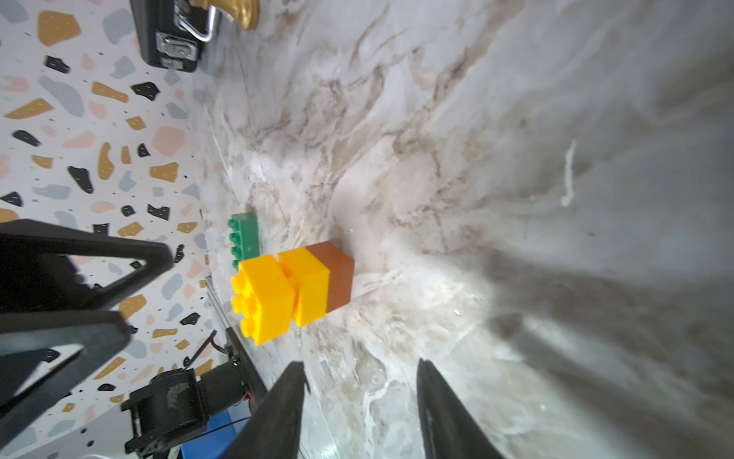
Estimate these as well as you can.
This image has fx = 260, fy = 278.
Give me the range from the camera to the spot at pixel [591, 419]. (in m)
0.082 m or so.
Quick one: the spot at pixel [512, 270] or the spot at pixel [168, 183], which is farther out from the camera?
The spot at pixel [168, 183] is deeper.
What's the depth to the spot at pixel [521, 372], in m?
I'd estimate 0.097 m.
What is the depth value of the spot at pixel [358, 292], in m?
It's roughly 0.167 m from the lens.
Please report the distance between the lens and the spot at pixel [556, 193]. (in m)
I'd estimate 0.080 m.
What is the distance between the camera and the spot at pixel [506, 108], in m?
Roughly 0.086 m from the viewpoint.
Say how far the spot at pixel [358, 292] is from the spot at pixel [556, 193]. (in m)
About 0.118 m.
